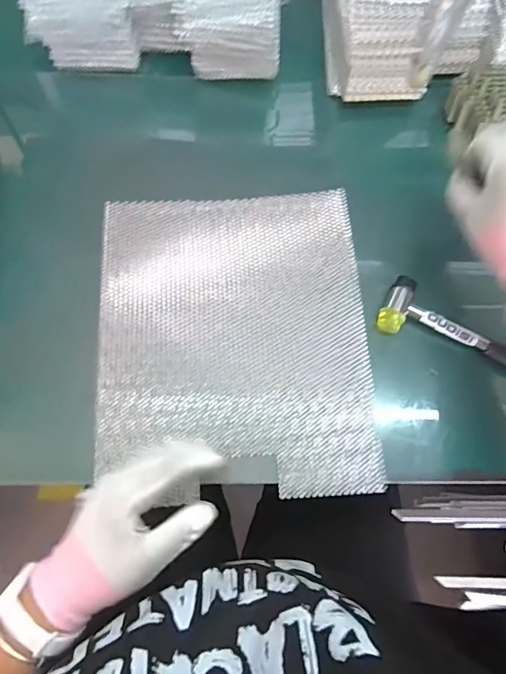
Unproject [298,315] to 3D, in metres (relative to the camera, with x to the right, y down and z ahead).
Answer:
(0.049, -0.023, 0.508)

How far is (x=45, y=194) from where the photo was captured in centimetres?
80.0

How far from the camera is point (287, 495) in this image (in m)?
0.451

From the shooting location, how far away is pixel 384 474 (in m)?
0.446

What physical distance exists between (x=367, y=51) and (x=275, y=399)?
40.9 centimetres

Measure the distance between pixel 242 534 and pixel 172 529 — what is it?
0.369 metres

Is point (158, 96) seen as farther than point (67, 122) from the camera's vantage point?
No

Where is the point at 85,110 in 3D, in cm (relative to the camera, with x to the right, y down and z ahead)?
(-27.2, -36.7, 76.8)

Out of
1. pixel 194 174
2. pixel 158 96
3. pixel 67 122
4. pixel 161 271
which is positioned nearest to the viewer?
pixel 161 271

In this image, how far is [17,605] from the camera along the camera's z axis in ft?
1.099

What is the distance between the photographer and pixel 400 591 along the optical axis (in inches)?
24.51

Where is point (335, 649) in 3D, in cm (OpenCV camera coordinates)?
(4.6, 17.2, 26.1)

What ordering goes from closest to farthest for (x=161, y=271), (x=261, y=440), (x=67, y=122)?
(x=261, y=440)
(x=161, y=271)
(x=67, y=122)

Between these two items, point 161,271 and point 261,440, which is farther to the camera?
point 161,271

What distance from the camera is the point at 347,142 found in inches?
29.41

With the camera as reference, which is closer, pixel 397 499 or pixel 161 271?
pixel 161 271

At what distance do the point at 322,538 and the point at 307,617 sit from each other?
1.312ft

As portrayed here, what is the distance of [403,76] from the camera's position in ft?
1.870

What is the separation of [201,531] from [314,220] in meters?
0.354

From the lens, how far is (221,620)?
30.7 centimetres

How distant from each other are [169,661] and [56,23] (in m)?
0.630

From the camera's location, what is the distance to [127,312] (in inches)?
19.79

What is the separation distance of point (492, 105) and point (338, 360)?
349mm
